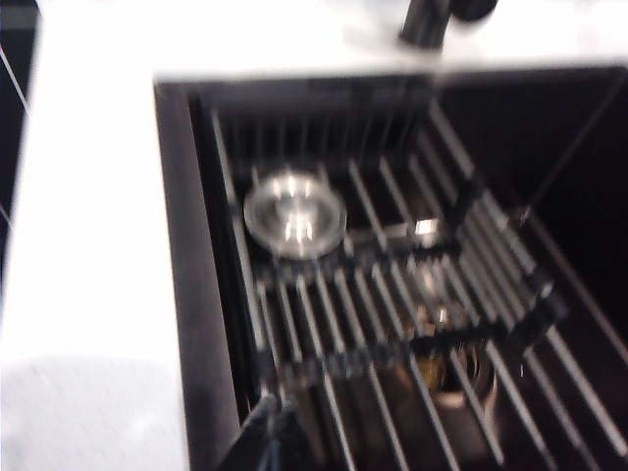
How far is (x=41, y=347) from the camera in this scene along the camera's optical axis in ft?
0.730

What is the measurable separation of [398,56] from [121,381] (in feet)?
1.226

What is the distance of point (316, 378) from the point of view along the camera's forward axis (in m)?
0.300

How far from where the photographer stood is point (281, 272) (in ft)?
1.138

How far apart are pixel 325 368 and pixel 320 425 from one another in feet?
0.414

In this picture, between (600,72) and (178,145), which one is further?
(600,72)

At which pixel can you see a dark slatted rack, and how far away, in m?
(393, 294), 0.359 m

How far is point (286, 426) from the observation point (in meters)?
0.086

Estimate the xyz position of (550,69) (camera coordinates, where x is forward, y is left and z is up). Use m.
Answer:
(0.463, -0.236, 0.173)

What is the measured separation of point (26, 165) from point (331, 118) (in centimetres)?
22.8

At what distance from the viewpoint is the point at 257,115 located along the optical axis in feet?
1.190

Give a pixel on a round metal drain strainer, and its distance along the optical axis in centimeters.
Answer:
(295, 213), 36.6 centimeters

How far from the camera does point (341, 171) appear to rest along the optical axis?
434 mm

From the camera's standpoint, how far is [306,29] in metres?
0.446

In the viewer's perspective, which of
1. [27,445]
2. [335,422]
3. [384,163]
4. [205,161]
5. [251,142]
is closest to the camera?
[27,445]

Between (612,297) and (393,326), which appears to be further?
(612,297)

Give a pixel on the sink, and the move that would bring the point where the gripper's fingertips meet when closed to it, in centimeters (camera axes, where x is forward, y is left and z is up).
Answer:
[579, 146], offset (43.5, -31.3, 14.5)

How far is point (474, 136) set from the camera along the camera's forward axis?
484 mm

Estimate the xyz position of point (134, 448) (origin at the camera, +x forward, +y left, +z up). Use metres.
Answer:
(0.200, 0.084, -0.095)

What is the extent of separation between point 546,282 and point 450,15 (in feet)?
0.736
